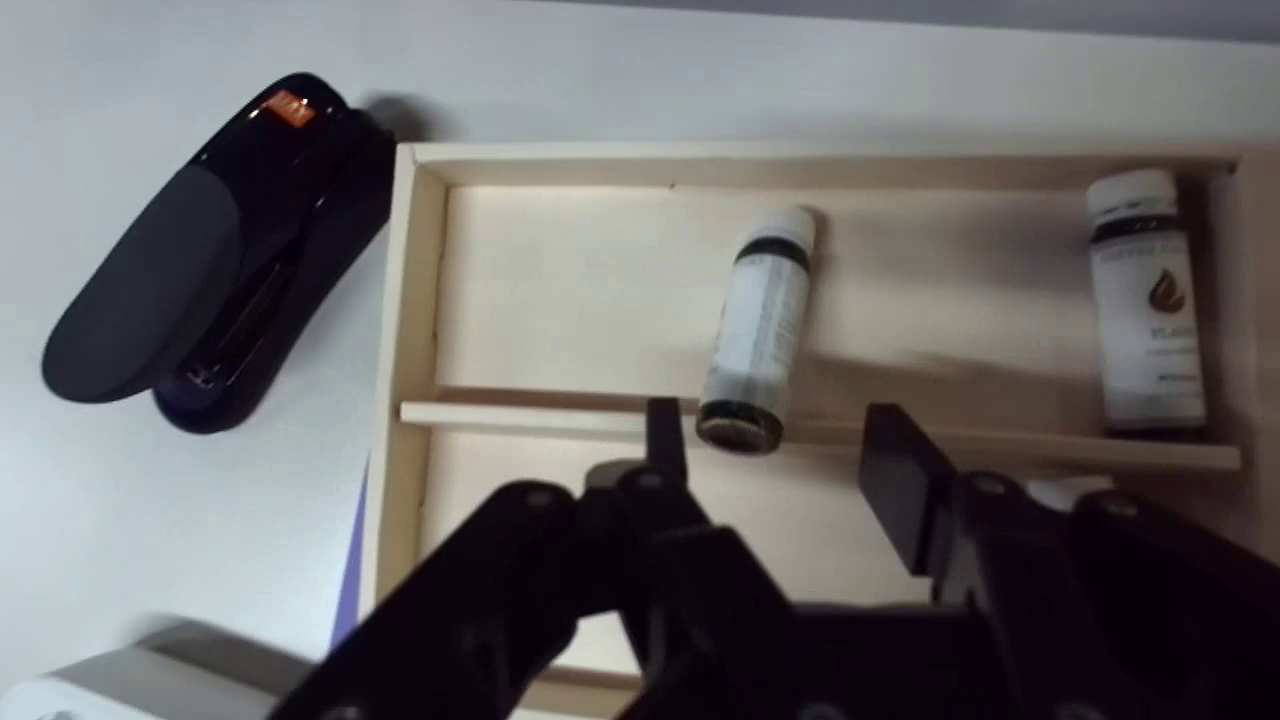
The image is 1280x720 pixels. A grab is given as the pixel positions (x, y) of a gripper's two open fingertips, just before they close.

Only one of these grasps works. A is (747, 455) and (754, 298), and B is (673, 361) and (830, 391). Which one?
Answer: B

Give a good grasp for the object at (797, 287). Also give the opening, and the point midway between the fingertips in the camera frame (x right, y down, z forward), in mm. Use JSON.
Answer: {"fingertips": [[690, 315], [833, 341]], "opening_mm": 46, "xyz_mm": [37, -12, 236]}

